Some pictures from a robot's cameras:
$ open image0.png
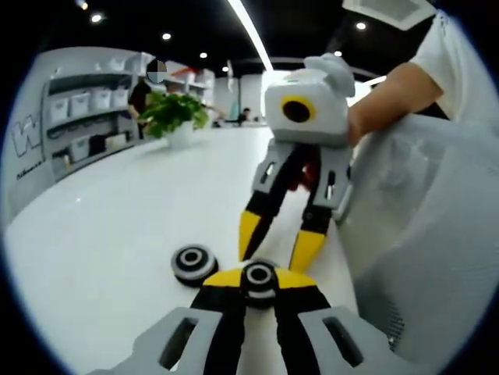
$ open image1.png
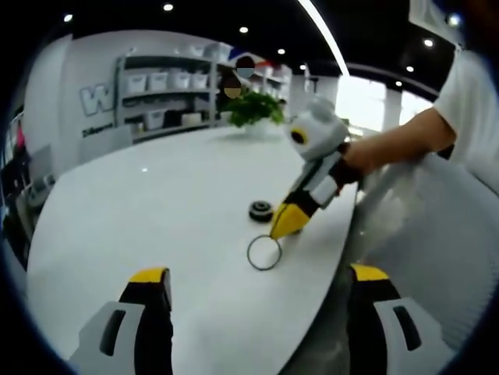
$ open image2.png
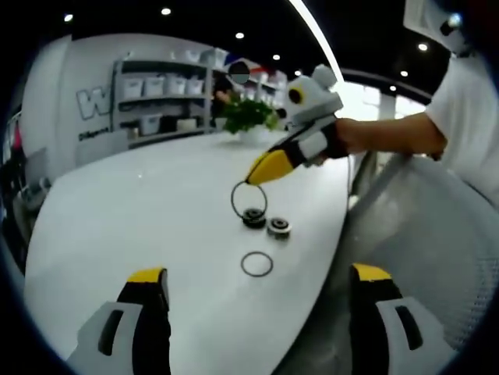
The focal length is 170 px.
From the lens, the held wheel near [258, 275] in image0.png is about 12.4 cm away.
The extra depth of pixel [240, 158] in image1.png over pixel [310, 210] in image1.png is 40.2 cm.
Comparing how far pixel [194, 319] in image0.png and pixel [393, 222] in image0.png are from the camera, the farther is pixel [393, 222] in image0.png.
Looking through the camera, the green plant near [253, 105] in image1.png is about 80.1 cm away.
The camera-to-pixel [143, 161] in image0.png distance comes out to 54.6 cm.
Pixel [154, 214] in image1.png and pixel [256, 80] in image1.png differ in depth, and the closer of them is pixel [154, 214] in image1.png.
